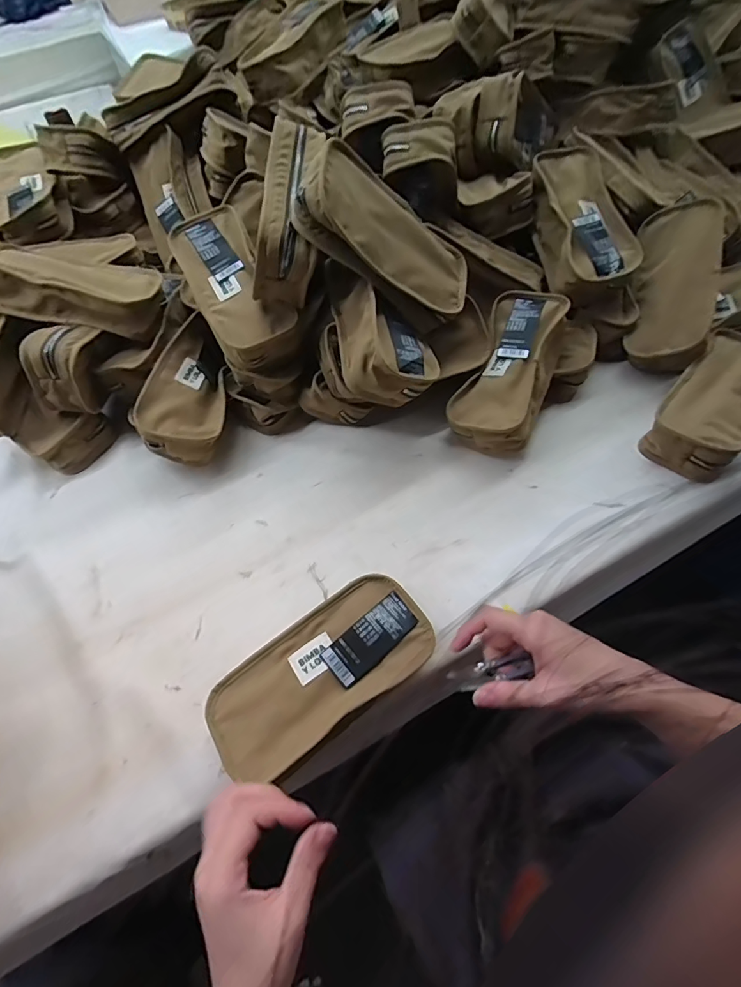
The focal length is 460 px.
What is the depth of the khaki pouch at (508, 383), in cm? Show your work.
Endpoints: (536, 293), (478, 450)
Physical size ≈ 19.4 cm
Size in the image = √((536 − 478)² + (450 − 293)²) = 167 px
Depth = focal length × physical size / size in the image = 460 × 19.4 / 167 = 53.4 cm
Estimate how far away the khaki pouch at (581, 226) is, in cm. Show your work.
Endpoints: (537, 154), (606, 293)
Physical size ≈ 19.3 cm
Size in the image = √((606 − 537)² + (293 − 154)²) = 155 px
Depth = focal length × physical size / size in the image = 460 × 19.3 / 155 = 57.3 cm
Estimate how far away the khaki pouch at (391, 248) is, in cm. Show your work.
Endpoints: (306, 164), (461, 313)
Physical size ≈ 21.6 cm
Size in the image = √((461 − 306)² + (313 − 164)²) = 215 px
Depth = focal length × physical size / size in the image = 460 × 21.6 / 215 = 46.2 cm
